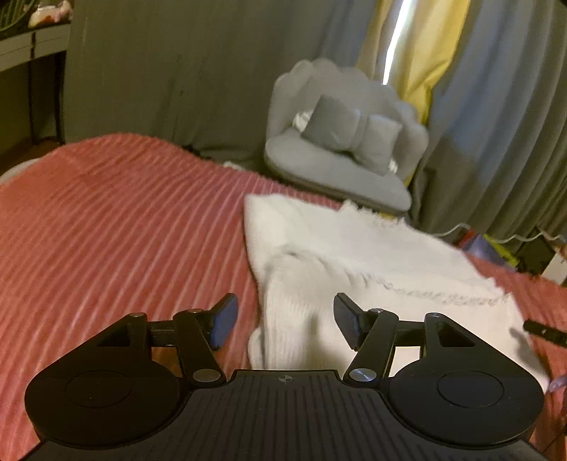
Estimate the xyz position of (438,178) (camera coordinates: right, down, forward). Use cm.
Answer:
(68.8, -24.4, 101.6)

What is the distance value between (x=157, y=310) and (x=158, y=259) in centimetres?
5.3

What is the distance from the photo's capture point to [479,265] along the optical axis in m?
0.43

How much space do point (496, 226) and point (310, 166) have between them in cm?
113.6

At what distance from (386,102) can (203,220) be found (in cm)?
82.6

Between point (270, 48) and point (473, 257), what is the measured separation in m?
0.92

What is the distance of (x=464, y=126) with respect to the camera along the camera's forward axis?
85.0 centimetres

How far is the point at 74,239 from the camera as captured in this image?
19.7 centimetres

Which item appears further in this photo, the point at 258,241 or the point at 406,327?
the point at 258,241

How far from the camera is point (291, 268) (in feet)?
0.76

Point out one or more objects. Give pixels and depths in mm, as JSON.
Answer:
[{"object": "white knit garment", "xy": [354, 255], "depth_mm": 308}, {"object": "pink-red coverlet", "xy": [117, 220], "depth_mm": 233}]

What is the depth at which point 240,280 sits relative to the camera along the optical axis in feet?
0.77

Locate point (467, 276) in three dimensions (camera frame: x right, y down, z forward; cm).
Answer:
(30.6, 7.1, 35.8)

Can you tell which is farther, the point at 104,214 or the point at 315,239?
the point at 315,239

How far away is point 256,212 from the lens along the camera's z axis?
265mm

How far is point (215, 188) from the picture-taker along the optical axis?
32.9cm

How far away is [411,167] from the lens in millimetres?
761

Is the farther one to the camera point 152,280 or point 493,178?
point 493,178
